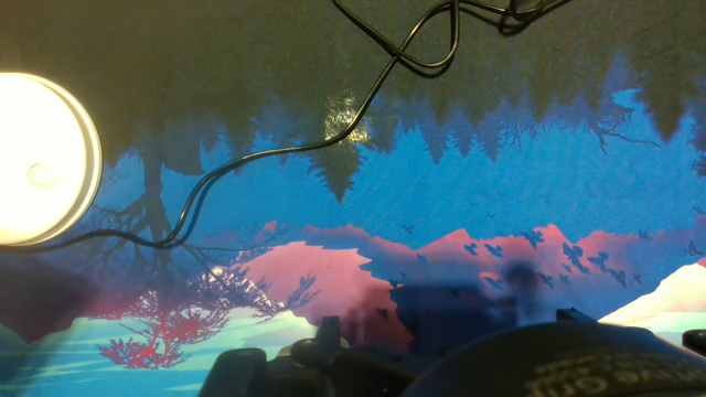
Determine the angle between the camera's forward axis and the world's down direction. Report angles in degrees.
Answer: about 1 deg
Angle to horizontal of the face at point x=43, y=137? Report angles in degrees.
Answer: about 7 deg
